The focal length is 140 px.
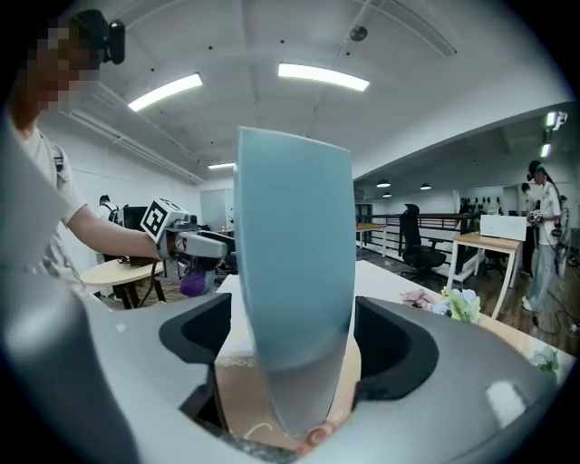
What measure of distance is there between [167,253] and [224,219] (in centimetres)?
558.8

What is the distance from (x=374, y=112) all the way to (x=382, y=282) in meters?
3.85

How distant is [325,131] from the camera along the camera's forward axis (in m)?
3.69

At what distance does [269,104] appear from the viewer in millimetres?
2526

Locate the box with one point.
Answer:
[295,272]

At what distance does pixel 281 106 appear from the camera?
8.594 ft

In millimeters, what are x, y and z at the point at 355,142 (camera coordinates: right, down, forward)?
(1872, -2597, 3426)

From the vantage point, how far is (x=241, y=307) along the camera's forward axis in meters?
0.41

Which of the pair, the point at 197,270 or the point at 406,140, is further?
the point at 406,140

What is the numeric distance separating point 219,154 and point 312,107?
3.83 metres

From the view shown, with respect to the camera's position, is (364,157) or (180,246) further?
(364,157)

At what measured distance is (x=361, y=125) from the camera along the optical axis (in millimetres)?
2956

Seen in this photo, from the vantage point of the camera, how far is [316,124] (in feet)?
10.99

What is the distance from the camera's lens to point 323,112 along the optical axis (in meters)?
2.84

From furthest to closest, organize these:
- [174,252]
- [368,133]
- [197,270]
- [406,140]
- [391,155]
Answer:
[368,133] > [391,155] > [406,140] > [197,270] > [174,252]

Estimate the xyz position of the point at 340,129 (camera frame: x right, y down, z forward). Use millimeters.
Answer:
(1458, -3082, 3474)

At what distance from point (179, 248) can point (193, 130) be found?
4.71 metres

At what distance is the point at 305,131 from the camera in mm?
3738
